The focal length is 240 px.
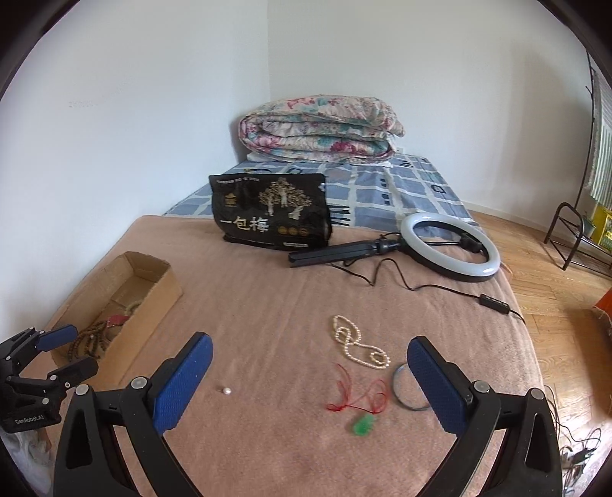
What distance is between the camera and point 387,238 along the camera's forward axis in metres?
0.495

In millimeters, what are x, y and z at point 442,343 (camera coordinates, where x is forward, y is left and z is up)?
(280, -190, -110)

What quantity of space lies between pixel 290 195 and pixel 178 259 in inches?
10.69

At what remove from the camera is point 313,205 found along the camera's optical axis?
0.388 m

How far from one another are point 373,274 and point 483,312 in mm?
212

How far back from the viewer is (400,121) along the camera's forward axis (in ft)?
3.782

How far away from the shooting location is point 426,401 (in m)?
0.219

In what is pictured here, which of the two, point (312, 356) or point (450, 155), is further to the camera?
point (450, 155)

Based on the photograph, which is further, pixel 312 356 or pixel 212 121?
pixel 212 121

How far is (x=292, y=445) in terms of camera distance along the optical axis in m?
0.194

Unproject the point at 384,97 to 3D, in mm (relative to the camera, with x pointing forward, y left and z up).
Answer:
(1085, -454, 997)

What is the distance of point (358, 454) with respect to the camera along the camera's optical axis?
0.181 meters

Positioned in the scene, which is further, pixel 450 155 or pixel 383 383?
pixel 450 155

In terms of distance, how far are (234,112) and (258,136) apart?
20.0 centimetres

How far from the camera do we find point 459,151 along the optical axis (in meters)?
1.144

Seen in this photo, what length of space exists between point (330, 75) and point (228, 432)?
5.230 ft

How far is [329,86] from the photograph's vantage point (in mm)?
1114

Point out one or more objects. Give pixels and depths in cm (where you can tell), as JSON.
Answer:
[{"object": "pink blanket", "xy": [268, 306], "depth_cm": 35.0}, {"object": "black snack bag", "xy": [270, 212], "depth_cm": 41.9}, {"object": "dark bangle", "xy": [407, 388]}, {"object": "folded quilt", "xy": [321, 130], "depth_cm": 91.2}, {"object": "green pendant", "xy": [362, 426], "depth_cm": 20.6}, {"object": "pearl necklace", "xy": [360, 344]}]
